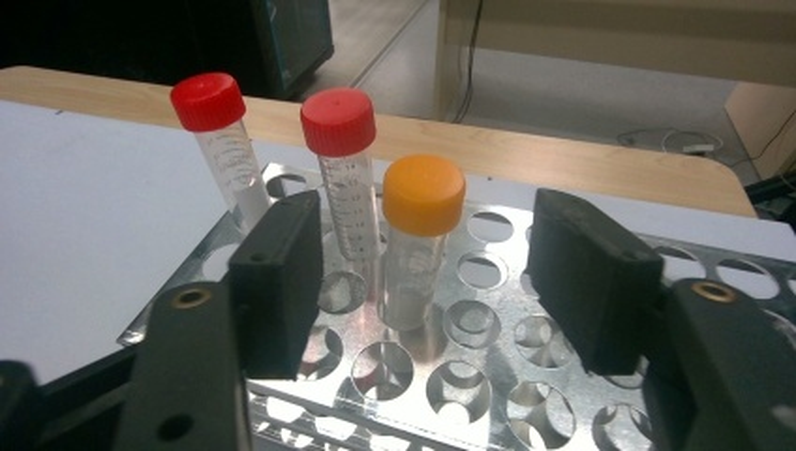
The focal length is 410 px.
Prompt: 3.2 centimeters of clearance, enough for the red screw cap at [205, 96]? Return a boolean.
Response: true

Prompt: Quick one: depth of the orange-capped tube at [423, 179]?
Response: Approximately 10.1 centimeters.

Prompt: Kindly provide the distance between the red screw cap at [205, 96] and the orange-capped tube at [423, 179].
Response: It comes to 7.4 centimeters.

